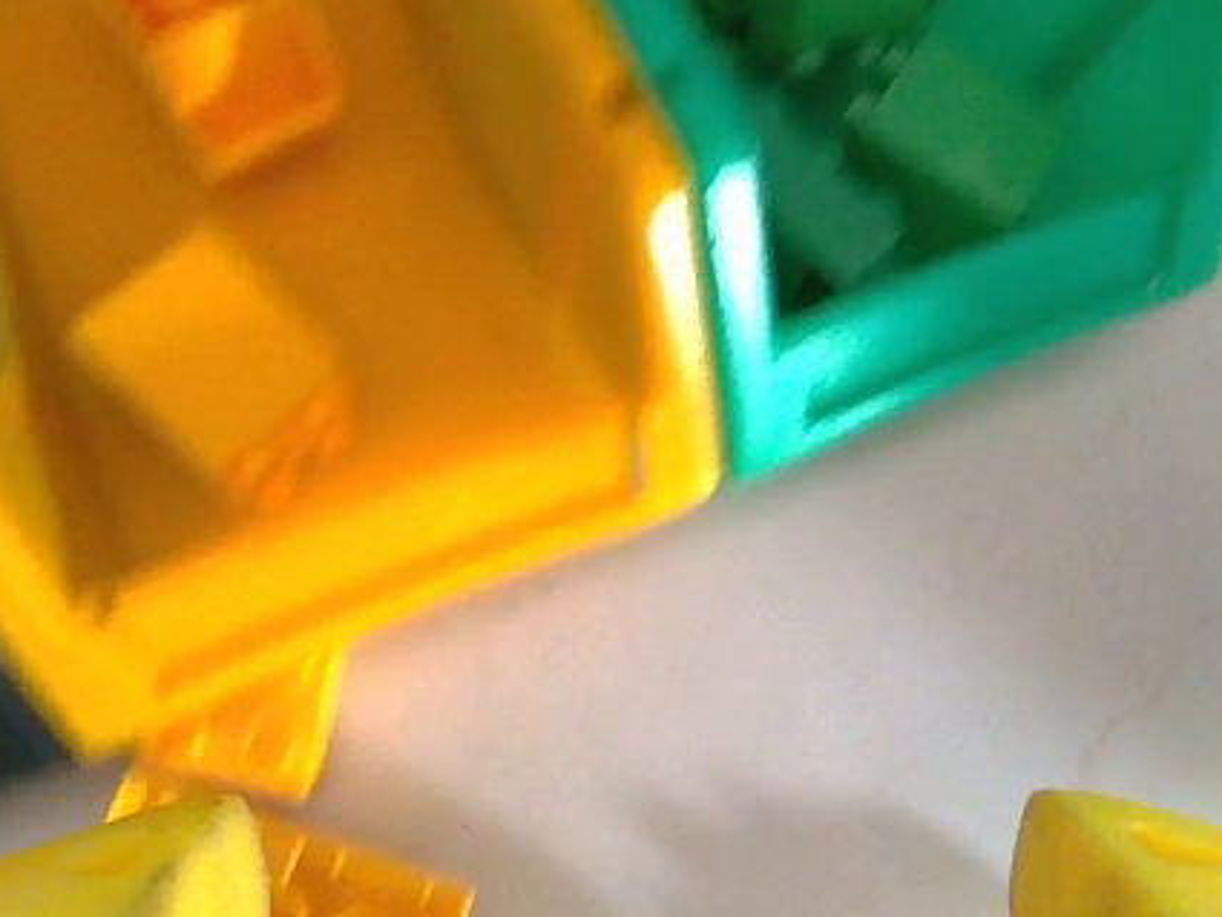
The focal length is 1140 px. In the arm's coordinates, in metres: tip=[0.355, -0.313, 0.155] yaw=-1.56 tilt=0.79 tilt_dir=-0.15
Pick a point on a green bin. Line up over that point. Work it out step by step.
Green bin: pixel (961, 352)
Spot straight below the gripper: (530, 835)
Gap right in the image ~ 0.081 m
Gap up in the image ~ 0.089 m
Image right, in the arm's axes = (cos(yaw), sin(yaw)) = (cos(-1.56), sin(-1.56)) = (0.011, -1.000)
Image up, in the arm's axes = (-sin(yaw), cos(yaw)) = (1.000, 0.011)
Move = gap right * image right + gap up * image up = 0.081 * (0.011, -1.000) + 0.089 * (1.000, 0.011) = (0.090, -0.080) m
New position = tip + move = (0.355, -0.313) + (0.090, -0.080) = (0.445, -0.393) m
Length of the move = sqrt(0.090**2 + (-0.080)**2) = 0.120 m
Already lined up (within 0.02 m)? 0.120 >= 0.02, so no
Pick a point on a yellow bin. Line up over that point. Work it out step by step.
Yellow bin: pixel (533, 179)
Spot straight below the gripper: (530, 835)
Gap right in the image ~ -0.005 m
Gap up in the image ~ 0.120 m
Image right, in the arm's axes = (cos(yaw), sin(yaw)) = (cos(-1.56), sin(-1.56)) = (0.011, -1.000)
Image up, in the arm's axes = (-sin(yaw), cos(yaw)) = (1.000, 0.011)
Move = gap right * image right + gap up * image up = -0.005 * (0.011, -1.000) + 0.120 * (1.000, 0.011) = (0.120, 0.006) m
New position = tip + move = (0.355, -0.313) + (0.120, 0.006) = (0.475, -0.307) m
Length of the move = sqrt(0.120**2 + 0.006**2) = 0.120 m
Already lined up (within 0.02 m)? 0.120 >= 0.02, so no
